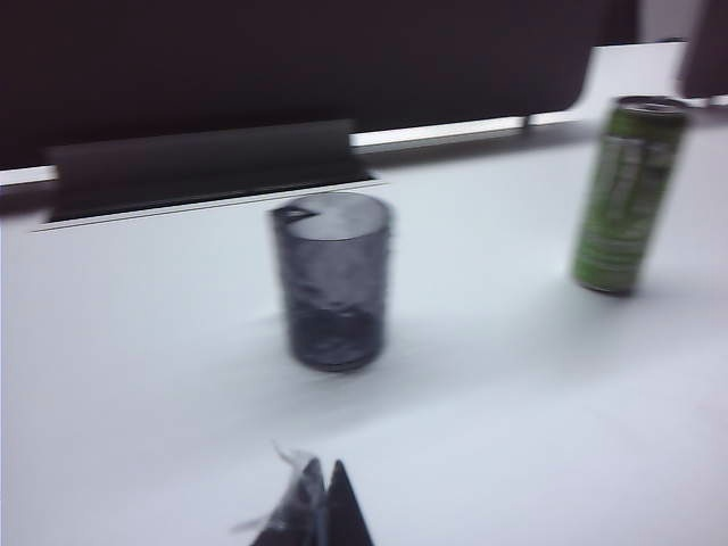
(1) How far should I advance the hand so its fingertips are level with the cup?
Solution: 8.0 inches.
